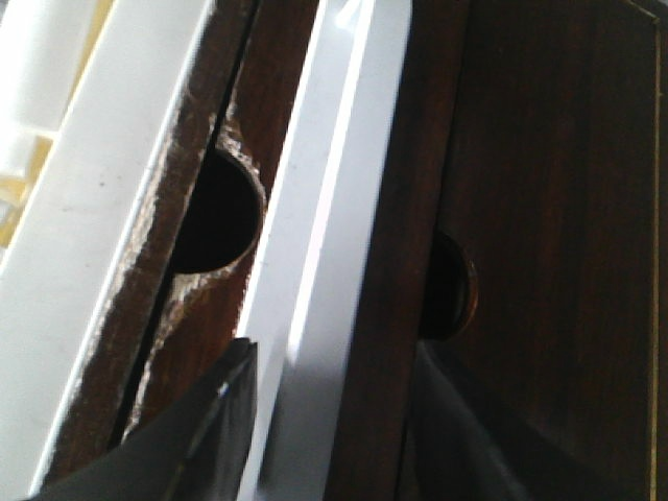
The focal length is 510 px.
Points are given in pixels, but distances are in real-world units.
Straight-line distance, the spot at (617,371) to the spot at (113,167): 0.190 m.
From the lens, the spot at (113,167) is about 0.154 m away.
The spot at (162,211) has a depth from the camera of 0.150 m.
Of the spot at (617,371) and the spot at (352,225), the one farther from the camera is the spot at (617,371).
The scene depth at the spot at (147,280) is 0.145 m.
